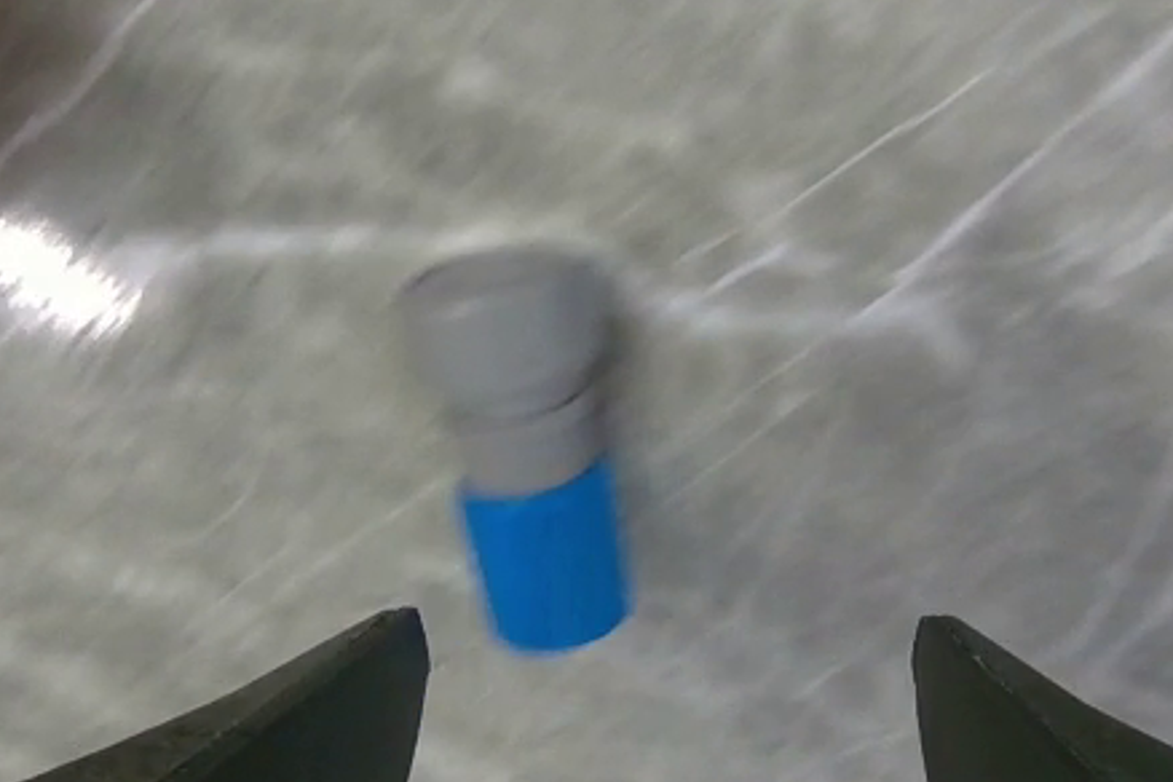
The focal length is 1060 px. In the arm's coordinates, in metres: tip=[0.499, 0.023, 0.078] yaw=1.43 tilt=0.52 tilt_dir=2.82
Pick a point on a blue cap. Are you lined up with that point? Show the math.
Blue cap: at (547, 550)
Going straight down, the gripper lands at: (644, 487)
Offset right in the image ~ -0.018 m
Offset up in the image ~ -0.002 m
Image right, in the arm's axes = (cos(yaw), sin(yaw)) = (cos(1.43), sin(1.43)) = (0.140, 0.990)
Image up, in the arm's axes = (-sin(yaw), cos(yaw)) = (-0.990, 0.140)
Move = offset right * image right + offset up * image up = -0.018 * (0.140, 0.990) + (-0.002) * (-0.990, 0.140) = (-0.001, -0.018) m
Goal = tip + move = (0.499, 0.023) + (-0.001, -0.018) = (0.498, 0.005) m
Distance to move = sqrt((-0.001)**2 + (-0.018)**2) = 0.018 m
Lined up (within 0.02 m)? 0.018 < 0.02, so yes
